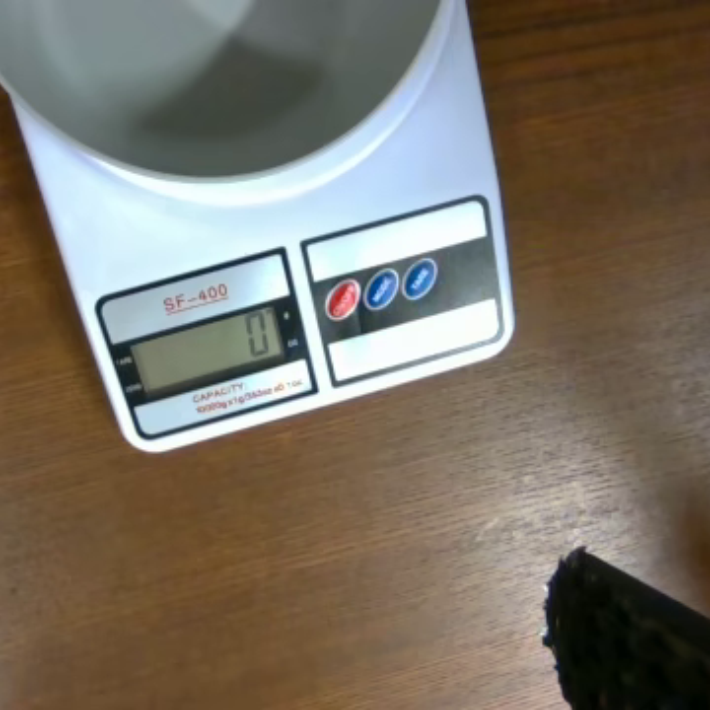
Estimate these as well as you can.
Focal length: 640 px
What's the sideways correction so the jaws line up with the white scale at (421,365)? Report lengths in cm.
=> The lateral shift required before the jaws line up with the white scale at (421,365) is 6.0 centimeters right.
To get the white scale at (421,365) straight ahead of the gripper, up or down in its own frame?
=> In the gripper's frame, pointing straight at the white scale at (421,365) requires the gripper to move down.
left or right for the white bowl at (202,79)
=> Aligning the TCP with the white bowl at (202,79) requires a shift to the left.
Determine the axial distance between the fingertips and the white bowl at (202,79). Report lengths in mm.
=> The approach-axis offset between the TCP and the white bowl at (202,79) is 136 millimeters.
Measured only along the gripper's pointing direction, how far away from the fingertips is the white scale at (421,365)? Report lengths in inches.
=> The approach depth from the fingertips to the white scale at (421,365) is about 5.7 inches.
